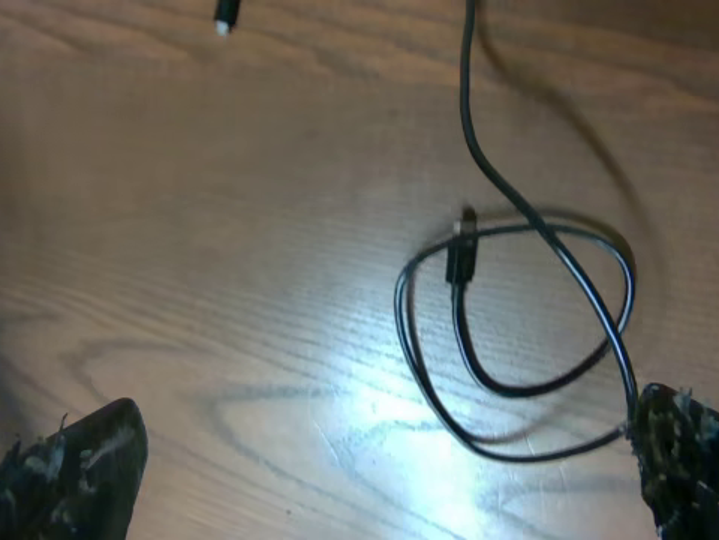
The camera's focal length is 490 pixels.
distance camera the spot at <262, 341>

30.7 centimetres.

Verify: the spot at <159, 107> has smaller depth from the camera than the spot at <104, 438>.

No.

is the spot at <173, 230> closer than 20 centimetres to the camera

No.

Please give distance of the spot at <173, 230> from the spot at <104, 438>.

24.8 centimetres.

Give me the depth of the spot at <358, 204>.

27.3 centimetres.

distance camera the spot at <301, 273>

29.1 centimetres.

How far is the spot at <400, 252> from where the picture was taken?

27.0 centimetres.

